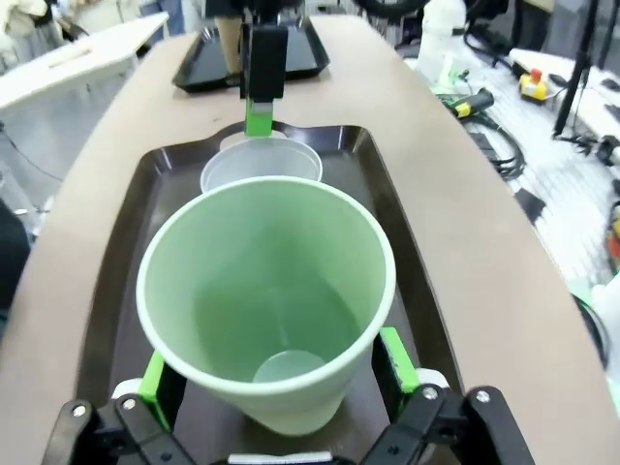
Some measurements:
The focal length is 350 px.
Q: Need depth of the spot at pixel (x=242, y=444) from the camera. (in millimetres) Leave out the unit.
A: 218
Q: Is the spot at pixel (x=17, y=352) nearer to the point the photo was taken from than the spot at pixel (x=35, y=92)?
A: yes
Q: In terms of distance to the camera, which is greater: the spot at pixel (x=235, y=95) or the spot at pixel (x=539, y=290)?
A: spot at pixel (x=235, y=95)
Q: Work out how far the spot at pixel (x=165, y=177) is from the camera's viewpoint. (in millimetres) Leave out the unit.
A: 415
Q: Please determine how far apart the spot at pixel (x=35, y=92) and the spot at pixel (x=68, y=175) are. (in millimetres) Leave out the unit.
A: 814
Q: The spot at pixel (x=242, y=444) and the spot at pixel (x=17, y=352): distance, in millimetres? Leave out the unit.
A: 259
